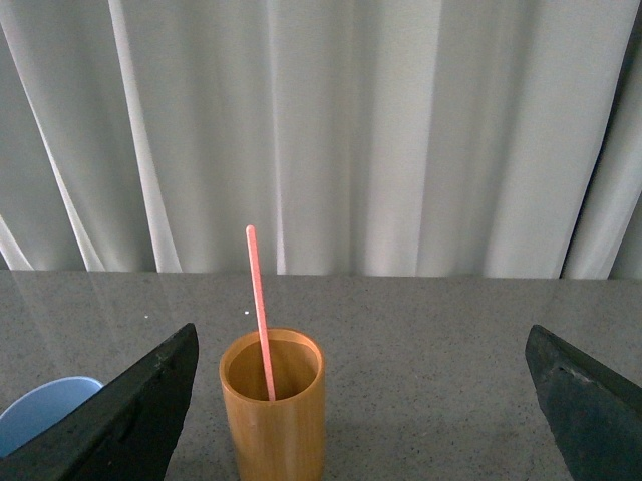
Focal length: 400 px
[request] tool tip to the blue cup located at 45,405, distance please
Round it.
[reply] Approximately 13in
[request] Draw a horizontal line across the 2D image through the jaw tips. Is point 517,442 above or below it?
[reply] Below
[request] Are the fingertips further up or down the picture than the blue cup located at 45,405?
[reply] Up
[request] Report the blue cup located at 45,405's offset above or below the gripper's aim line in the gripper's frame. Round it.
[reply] Down by 8in
